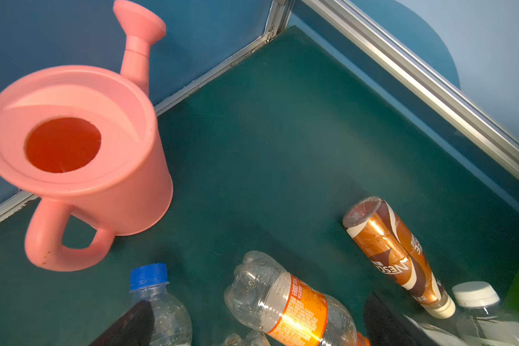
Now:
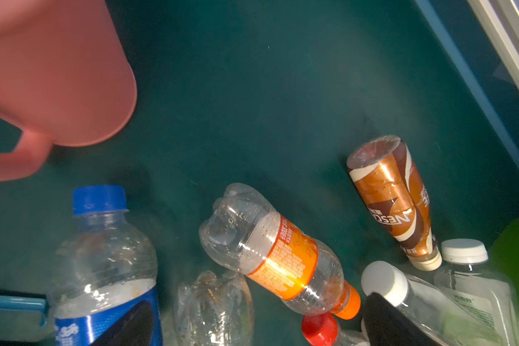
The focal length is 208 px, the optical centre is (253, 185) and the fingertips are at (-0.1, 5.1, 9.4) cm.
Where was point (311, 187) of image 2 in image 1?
[316, 246]
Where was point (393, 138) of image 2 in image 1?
[375, 199]
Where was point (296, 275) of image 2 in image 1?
[311, 328]
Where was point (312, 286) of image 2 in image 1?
[326, 338]
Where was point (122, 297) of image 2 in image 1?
out of view
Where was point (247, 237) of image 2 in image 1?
[264, 297]
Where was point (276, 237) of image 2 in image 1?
[289, 294]
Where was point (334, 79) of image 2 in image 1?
[322, 157]
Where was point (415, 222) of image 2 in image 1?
[414, 269]
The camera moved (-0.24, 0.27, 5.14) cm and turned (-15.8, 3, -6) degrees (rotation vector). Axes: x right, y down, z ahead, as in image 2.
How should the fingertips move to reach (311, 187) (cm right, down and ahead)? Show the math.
Same point in image 1: (316, 246)
Lens distortion: small, but non-square pixels can throw off triangulation
Estimated depth: about 23.7 cm
Right of the camera = (x - centre x) * depth / focal length = (311 - 253) * 23.7 / 208 = 6.6 cm
Down from the camera = (y - centre y) * depth / focal length = (187 - 185) * 23.7 / 208 = 0.2 cm
From the fingertips = (right, down, depth) - fingertips = (6.6, 0.2, 23.7) - (-0.1, 5.1, 9.4) = (6.7, -4.9, 14.3) cm
Between the fingers? no
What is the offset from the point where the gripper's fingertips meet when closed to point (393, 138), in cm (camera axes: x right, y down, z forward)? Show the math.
Same point in image 1: (375, 199)
Lens distortion: small
With the camera's turn undone = (375, 199) rotated by (15.8, -3, 6) degrees = (363, 154)
Parallax in x = 363 - 393 = -30 px
Pixels from centre = 363 - 253 = 110 px
Depth = (focal length * move right - pixels from centre * move ahead) / parallax = (208 * (-0.24) - 110 * 5.14) / (-30) = (-49.92 - 565.4) / (-30) = -615.32 / (-30) = 20.5 cm
Right of the camera: about 13.8 cm
Down from the camera: about -4.3 cm
From the fingertips = (right, down, depth) - fingertips = (13.8, -4.3, 20.5) - (-0.1, 5.1, 9.4) = (13.9, -9.4, 11.1) cm
Between the fingers? no
